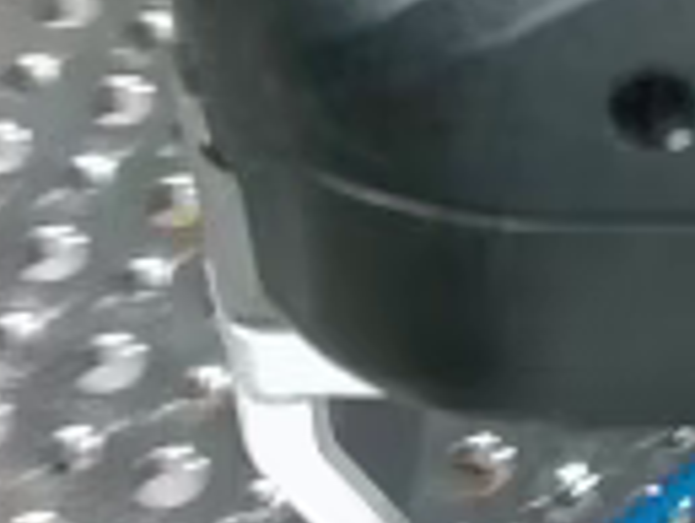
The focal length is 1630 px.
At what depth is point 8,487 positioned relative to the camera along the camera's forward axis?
9.70 inches

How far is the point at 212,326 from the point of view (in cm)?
25.3

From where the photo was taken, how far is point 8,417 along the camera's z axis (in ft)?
0.815

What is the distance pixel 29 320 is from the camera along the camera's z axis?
25.2 cm
